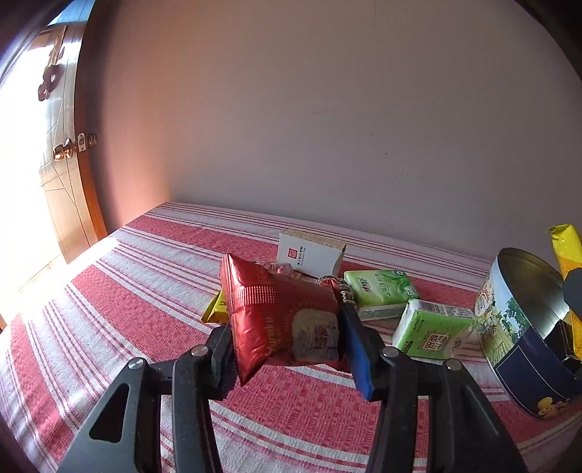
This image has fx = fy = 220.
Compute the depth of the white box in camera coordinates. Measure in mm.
251 millimeters.
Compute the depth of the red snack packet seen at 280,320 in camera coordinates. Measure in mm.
78 millimeters.
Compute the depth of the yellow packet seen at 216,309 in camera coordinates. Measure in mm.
189 millimeters.
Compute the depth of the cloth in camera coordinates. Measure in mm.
208 millimeters.
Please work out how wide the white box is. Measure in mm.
47 millimeters.
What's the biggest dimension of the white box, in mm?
78 millimeters.
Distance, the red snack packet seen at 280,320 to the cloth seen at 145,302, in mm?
211 millimeters.
